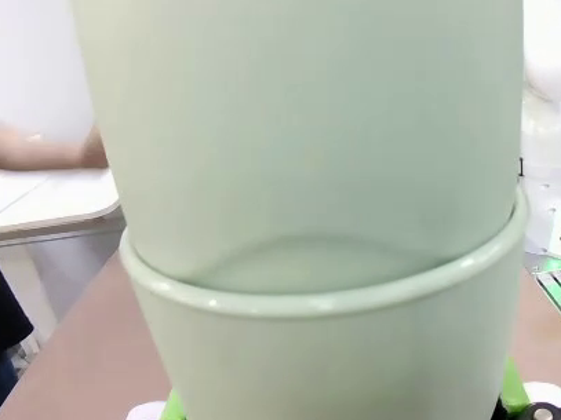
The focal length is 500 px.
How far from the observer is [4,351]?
64.7 cm

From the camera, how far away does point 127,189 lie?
7.6cm

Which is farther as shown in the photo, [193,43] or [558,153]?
[558,153]

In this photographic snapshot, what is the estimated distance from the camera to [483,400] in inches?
3.41

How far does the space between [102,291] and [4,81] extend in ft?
5.495

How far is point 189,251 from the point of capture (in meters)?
0.071

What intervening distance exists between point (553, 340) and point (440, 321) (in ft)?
1.441

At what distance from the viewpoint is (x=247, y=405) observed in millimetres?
79

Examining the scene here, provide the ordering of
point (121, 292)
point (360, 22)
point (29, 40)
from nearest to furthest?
point (360, 22) → point (121, 292) → point (29, 40)

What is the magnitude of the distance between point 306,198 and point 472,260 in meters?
0.028

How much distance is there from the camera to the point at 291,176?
62mm

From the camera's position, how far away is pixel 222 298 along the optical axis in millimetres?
71

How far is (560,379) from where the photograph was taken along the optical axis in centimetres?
37.5

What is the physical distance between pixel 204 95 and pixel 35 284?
7.353ft

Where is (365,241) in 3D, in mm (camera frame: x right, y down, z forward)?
(11, 4, 65)

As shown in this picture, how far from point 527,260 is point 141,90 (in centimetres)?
90.4

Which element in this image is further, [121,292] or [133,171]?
[121,292]

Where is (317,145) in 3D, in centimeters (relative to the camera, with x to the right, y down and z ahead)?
(0.4, -0.8, 6.0)

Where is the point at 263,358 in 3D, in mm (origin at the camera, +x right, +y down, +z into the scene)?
(-3, 22, 72)

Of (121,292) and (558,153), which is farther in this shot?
(558,153)

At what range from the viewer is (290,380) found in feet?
0.241

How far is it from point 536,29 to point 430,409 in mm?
752

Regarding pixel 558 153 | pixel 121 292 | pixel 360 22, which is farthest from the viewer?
pixel 558 153
